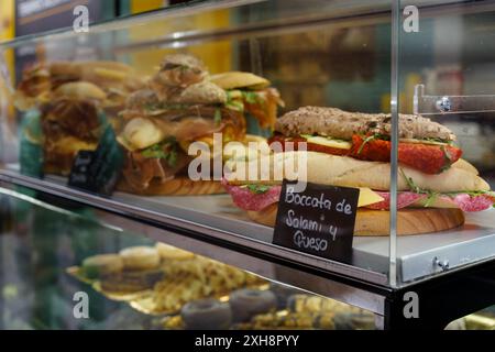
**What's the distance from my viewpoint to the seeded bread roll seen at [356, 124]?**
31.0 in

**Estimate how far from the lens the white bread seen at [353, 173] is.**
30.1 in

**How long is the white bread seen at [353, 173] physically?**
8.7 in

